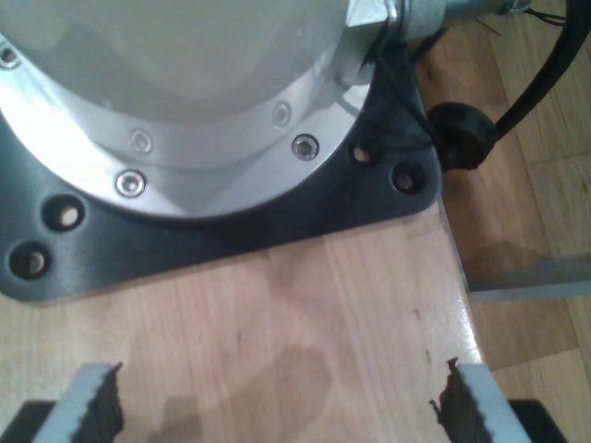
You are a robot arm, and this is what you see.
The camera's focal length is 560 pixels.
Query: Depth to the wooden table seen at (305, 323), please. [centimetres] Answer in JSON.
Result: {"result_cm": 18.4}
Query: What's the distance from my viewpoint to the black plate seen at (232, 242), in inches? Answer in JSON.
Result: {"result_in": 7.1}
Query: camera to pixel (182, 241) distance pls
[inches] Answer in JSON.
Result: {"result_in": 7.0}
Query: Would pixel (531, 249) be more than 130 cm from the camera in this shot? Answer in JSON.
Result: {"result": false}
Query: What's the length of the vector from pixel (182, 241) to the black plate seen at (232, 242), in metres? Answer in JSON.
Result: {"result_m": 0.016}
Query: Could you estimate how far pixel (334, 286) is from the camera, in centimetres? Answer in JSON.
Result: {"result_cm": 18.7}
